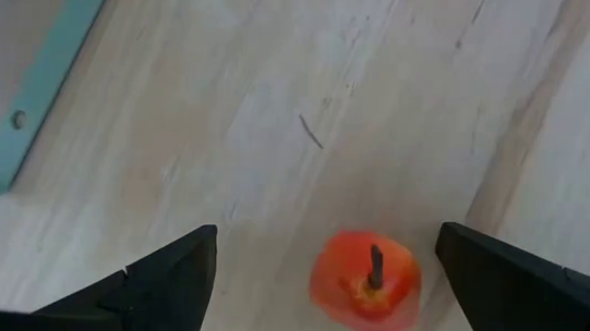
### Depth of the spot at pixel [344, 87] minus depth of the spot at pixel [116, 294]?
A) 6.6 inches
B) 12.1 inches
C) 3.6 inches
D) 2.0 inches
D

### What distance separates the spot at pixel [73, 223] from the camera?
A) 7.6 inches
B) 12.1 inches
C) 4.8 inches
C

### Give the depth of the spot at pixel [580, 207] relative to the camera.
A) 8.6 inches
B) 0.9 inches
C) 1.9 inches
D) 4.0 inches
D

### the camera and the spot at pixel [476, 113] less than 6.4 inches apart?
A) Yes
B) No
A

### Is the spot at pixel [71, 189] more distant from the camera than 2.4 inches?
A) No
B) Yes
B

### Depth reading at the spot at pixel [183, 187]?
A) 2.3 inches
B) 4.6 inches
B

